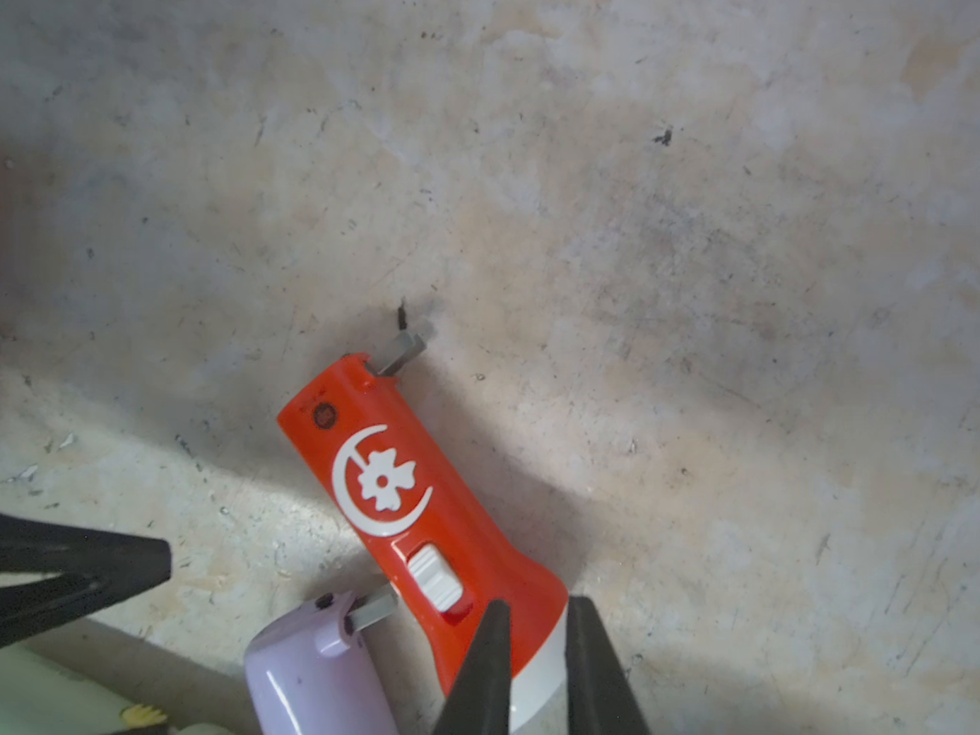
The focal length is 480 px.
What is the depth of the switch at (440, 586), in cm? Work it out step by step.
Physical span ≈ 1.8 cm
Edge pixels: (417, 553), (454, 605)
Span in the image = √((454 - 417)² + (605 - 553)²) = 64 px
Distance from the camera = focal length × physical span / span in the image = 480 × 1.8 / 64 = 13.5 cm
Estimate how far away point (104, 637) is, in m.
0.193
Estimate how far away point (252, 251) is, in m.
0.178
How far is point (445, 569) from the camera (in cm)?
13.9
